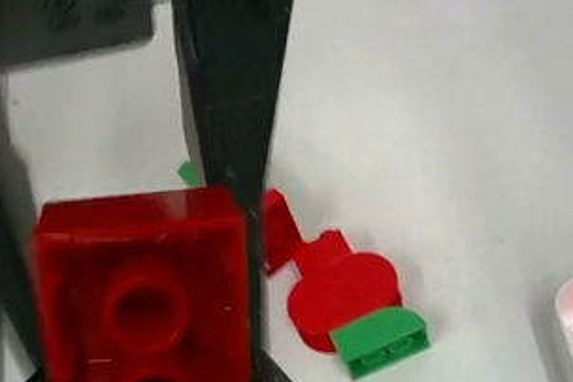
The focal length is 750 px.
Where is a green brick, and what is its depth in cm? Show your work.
Position in the image: (391, 334)
Opposite edges: (339, 356), (422, 321)
Size in the image = √((422 - 339)² + (356 - 321)²) = 90 px
Real size ≈ 4.7 cm
Distance = focal length · real size / size in the image = 750 · 4.7 / 90 = 39.2 cm
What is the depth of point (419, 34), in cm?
51.1
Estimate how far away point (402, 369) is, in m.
0.411
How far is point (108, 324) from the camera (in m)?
0.116
